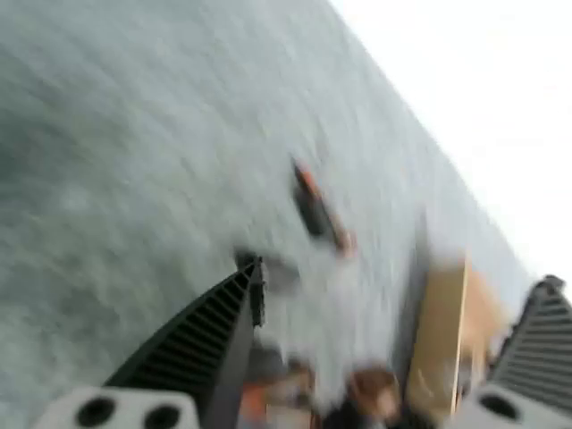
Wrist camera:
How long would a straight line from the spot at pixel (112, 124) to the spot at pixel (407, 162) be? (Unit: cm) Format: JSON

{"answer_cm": 29.9}

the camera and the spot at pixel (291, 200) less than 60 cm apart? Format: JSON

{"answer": true}

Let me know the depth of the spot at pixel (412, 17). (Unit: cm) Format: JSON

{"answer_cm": 41.6}

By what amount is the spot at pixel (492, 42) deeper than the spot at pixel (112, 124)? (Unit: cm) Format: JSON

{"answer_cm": 22.5}

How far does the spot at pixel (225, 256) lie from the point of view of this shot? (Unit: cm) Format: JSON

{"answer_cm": 22.2}

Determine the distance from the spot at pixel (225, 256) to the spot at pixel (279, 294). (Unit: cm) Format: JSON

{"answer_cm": 4.3}

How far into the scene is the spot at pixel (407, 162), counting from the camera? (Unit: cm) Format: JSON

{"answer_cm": 41.1}

